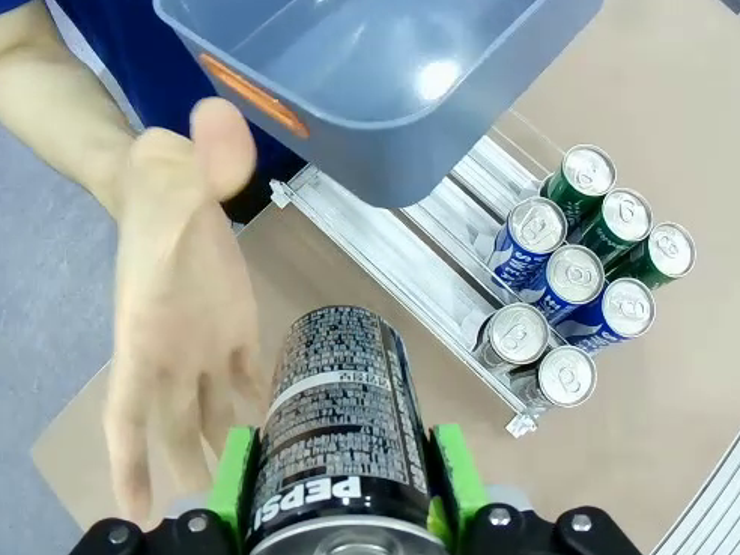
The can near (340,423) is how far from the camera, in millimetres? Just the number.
125

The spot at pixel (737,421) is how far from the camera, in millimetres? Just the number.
529

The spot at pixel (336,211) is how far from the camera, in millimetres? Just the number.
600

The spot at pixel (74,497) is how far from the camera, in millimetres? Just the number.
534

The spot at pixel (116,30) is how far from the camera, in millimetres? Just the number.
413

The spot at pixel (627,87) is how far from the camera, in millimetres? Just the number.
637

